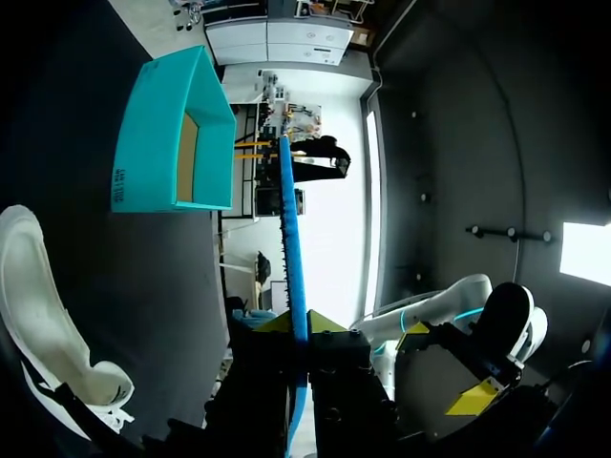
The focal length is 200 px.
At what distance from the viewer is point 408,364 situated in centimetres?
280.2

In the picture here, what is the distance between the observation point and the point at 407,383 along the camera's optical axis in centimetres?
267.7

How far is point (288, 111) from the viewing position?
2.887m

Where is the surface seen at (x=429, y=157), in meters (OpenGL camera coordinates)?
(1.949, 1.181, -2.535)

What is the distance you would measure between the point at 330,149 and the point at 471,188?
182.6 cm

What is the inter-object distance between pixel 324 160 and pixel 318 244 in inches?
50.65

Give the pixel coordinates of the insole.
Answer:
(290, 257)

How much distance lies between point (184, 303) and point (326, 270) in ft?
9.372

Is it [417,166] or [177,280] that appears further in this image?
[417,166]

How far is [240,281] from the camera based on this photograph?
9.743ft

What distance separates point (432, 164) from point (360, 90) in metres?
1.830

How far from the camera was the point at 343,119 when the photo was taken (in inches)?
122.58

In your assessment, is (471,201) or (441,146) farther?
(441,146)

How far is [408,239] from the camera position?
2.997m

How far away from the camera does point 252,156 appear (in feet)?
7.103

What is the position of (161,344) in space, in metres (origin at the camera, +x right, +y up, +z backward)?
(-0.323, -0.253, -0.323)

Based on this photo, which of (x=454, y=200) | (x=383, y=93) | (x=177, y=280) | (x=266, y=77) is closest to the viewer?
(x=177, y=280)

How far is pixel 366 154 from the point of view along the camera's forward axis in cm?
321.1
